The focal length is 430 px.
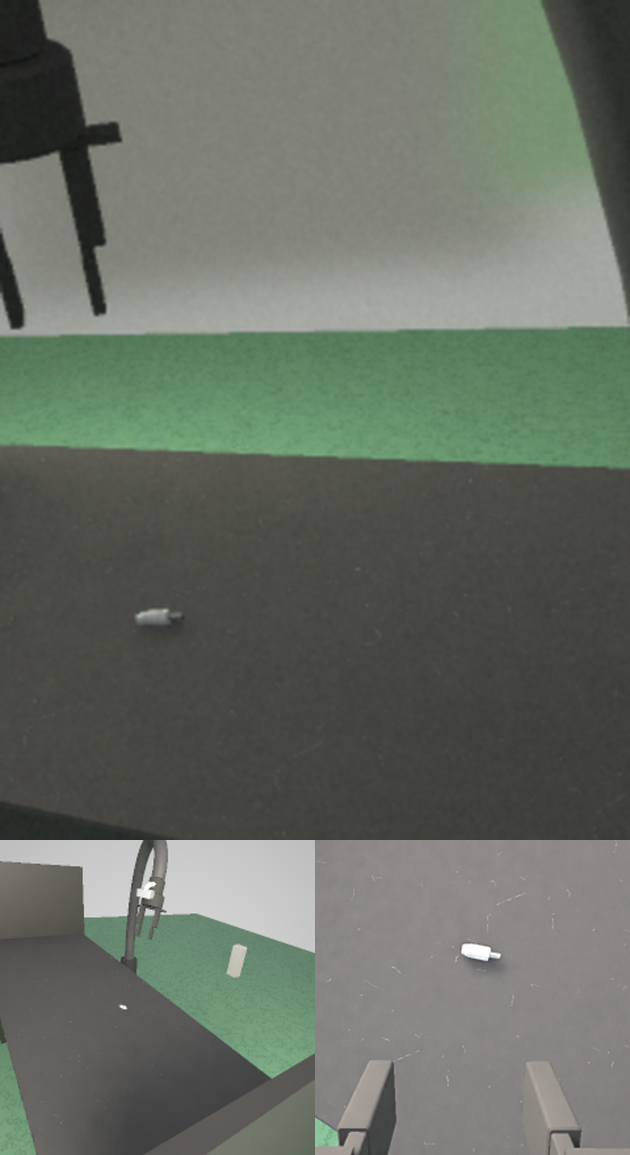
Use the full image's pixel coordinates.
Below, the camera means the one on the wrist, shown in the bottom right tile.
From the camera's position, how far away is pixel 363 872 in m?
0.397

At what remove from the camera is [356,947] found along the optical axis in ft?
1.290

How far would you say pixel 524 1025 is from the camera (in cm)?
40.1

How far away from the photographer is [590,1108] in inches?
15.81

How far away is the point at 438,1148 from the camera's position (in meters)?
0.390

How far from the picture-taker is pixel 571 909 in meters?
0.409

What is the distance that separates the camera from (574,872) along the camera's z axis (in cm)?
41.1

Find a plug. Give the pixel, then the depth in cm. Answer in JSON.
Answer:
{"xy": [479, 952], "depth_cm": 38.9}

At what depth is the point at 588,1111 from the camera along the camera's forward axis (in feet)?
1.317
